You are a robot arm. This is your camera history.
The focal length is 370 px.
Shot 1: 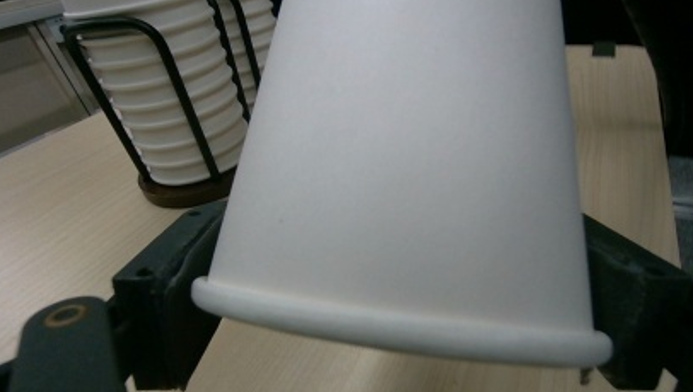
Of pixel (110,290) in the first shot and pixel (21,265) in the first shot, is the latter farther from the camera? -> Yes
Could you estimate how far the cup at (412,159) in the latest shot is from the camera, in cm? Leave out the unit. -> 6
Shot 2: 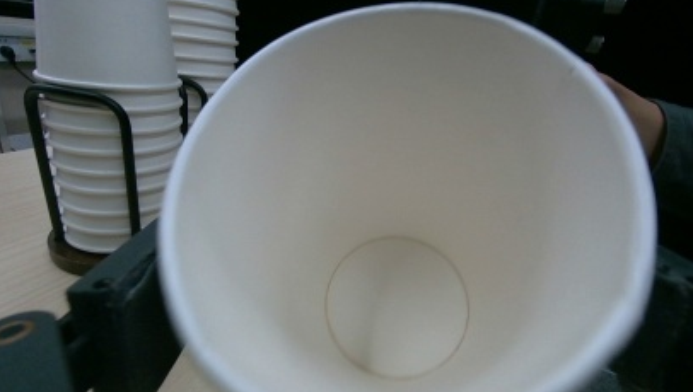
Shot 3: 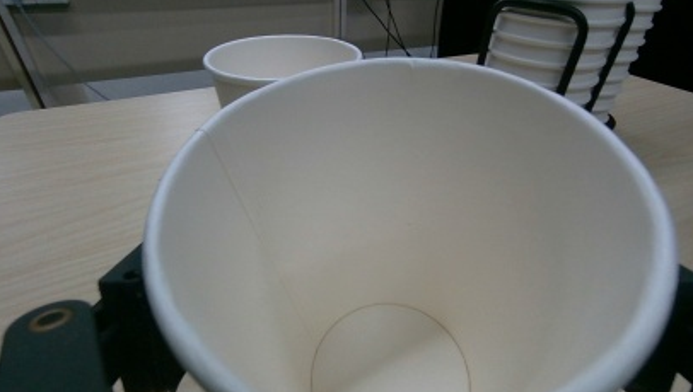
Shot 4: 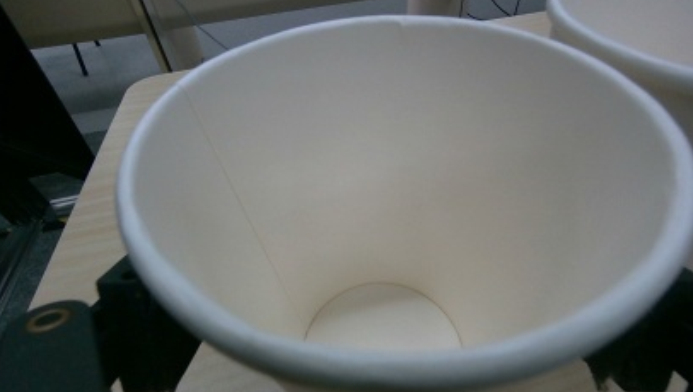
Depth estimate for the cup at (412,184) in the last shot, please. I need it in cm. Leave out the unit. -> 13
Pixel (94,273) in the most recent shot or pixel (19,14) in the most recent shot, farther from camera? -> pixel (19,14) in the most recent shot
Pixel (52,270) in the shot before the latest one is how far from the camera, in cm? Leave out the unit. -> 22
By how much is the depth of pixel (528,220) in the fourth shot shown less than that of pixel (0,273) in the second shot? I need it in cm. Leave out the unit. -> 16
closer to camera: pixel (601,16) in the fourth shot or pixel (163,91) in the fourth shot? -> pixel (601,16) in the fourth shot
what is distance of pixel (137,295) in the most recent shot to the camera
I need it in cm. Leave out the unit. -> 7
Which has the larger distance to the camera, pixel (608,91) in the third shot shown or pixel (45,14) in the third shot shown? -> pixel (45,14) in the third shot shown
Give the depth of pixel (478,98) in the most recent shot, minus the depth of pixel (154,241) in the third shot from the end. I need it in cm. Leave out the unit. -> 2
